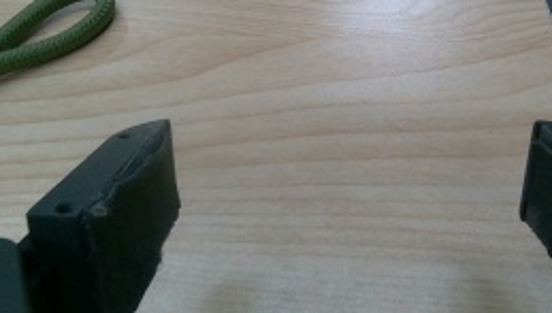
the point at (114,47)-the point at (393,260) closer to camera ... the point at (393,260)
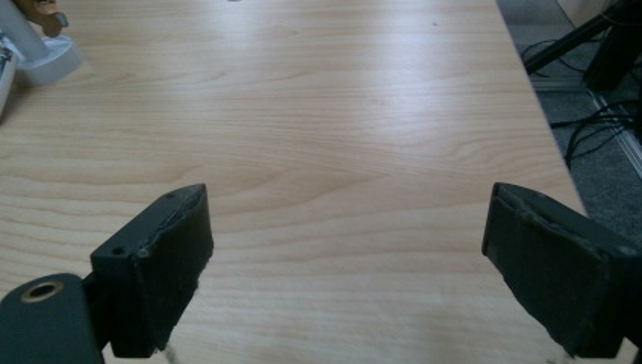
the point at (37,88)-the point at (87,149) closer to camera ... the point at (87,149)
